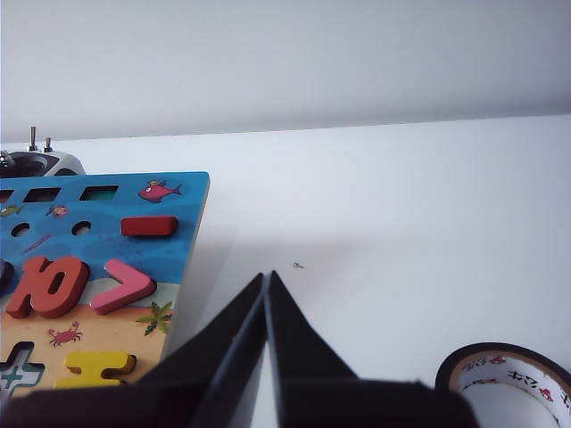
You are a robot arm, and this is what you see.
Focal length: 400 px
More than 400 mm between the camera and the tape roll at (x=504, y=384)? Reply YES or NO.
NO.

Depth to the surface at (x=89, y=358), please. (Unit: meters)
It's 0.214 m away.

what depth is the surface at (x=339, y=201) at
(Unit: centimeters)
38.2 cm from the camera.

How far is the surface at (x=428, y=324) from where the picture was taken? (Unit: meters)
I'd say 0.249 m.

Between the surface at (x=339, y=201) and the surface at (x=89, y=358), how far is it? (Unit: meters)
roughly 0.242 m

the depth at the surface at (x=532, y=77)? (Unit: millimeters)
I'd estimate 523 mm.

